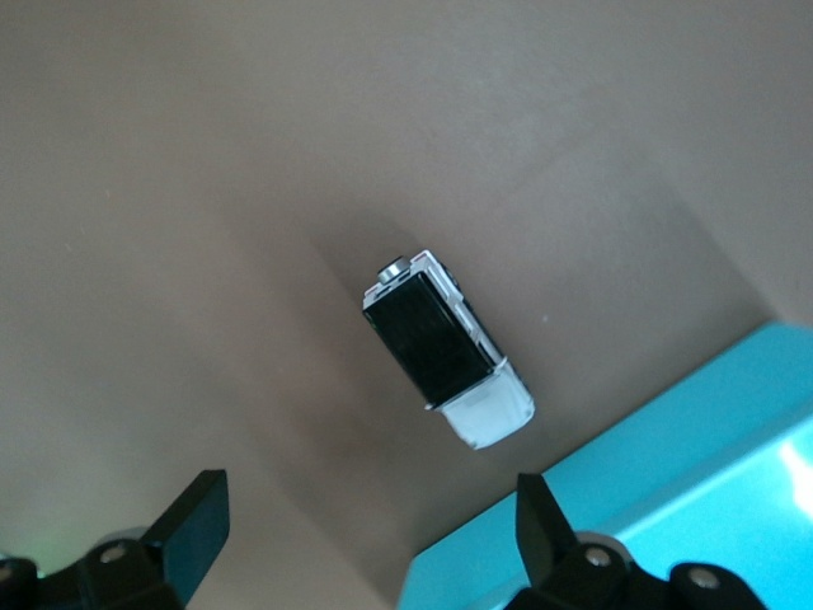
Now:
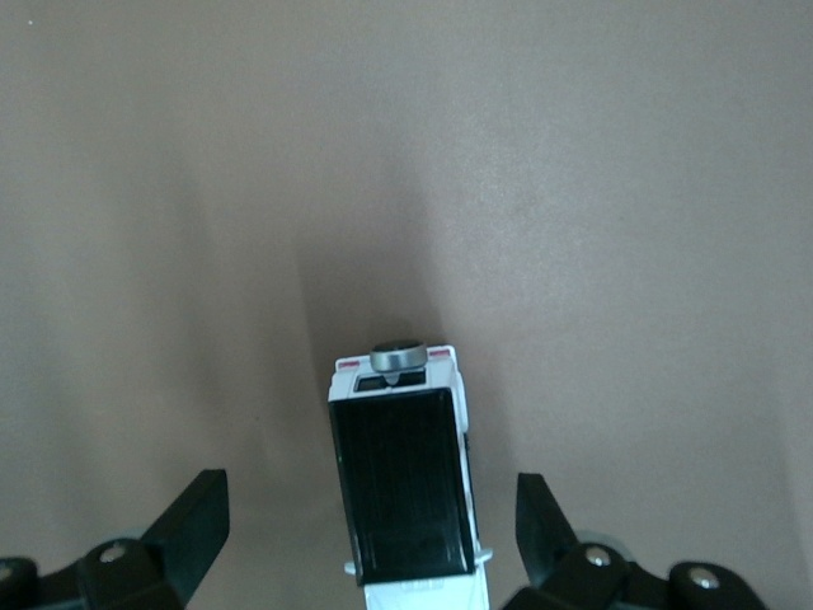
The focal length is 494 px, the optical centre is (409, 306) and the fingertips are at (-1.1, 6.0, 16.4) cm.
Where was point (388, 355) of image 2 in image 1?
[385, 271]
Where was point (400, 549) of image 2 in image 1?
[444, 375]
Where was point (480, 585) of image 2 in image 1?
[511, 381]
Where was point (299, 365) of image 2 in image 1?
[346, 307]
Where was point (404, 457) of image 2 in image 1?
[418, 322]
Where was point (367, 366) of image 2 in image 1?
[380, 286]
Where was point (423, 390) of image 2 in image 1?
[408, 279]
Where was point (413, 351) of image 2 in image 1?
[399, 262]
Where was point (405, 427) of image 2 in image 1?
[410, 305]
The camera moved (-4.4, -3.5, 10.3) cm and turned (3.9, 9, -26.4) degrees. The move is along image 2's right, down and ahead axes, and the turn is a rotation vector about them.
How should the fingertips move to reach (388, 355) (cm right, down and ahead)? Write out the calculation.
Same point in image 1: (385, 271)
Lens distortion: small
Corrected for the turn = (385, 271) rotated by (-3.9, -9, 26.4) degrees = (320, 278)
Disparity in y = 278 - 355 = -77 px
Pixels from centre = 278 - 306 = -28 px
Depth = (focal length * move down - pixels from centre * move ahead) / disparity = (494 * (-3.5) - (-28) * 10.3) / (-77) = (-1729 - (-288.4)) / (-77) = -1440.6 / (-77) = 18.7 cm
Right of the camera = (x - centre x) * depth / focal length = (388 - 409) * 18.7 / 494 = -0.8 cm
Down from the camera = (y - centre y) * depth / focal length = (355 - 306) * 18.7 / 494 = 1.9 cm
Offset = (right, down, depth) - fingertips = (-0.8, 1.9, 18.7) - (-1.1, 6.0, 16.4) = (0.3, -4.1, 2.3) cm
Between the fingers? no
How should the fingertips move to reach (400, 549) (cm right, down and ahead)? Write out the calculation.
Same point in image 1: (444, 375)
Lens distortion: small
Corrected for the turn = (444, 375) rotated by (-3.9, -9, 26.4) degrees = (326, 400)
Disparity in y = 400 - 549 = -149 px
Pixels from centre = 400 - 306 = 94 px
Depth = (focal length * move down - pixels from centre * move ahead) / disparity = (494 * (-3.5) - 94 * 10.3) / (-149) = (-1729 - 968.2) / (-149) = -2697.2 / (-149) = 18.1 cm
Right of the camera = (x - centre x) * depth / focal length = (400 - 409) * 18.1 / 494 = -0.3 cm
Down from the camera = (y - centre y) * depth / focal length = (549 - 306) * 18.1 / 494 = 8.9 cm
Offset = (right, down, depth) - fingertips = (-0.3, 8.9, 18.1) - (-1.1, 6.0, 16.4) = (0.8, 2.9, 1.7) cm
Between the fingers? no
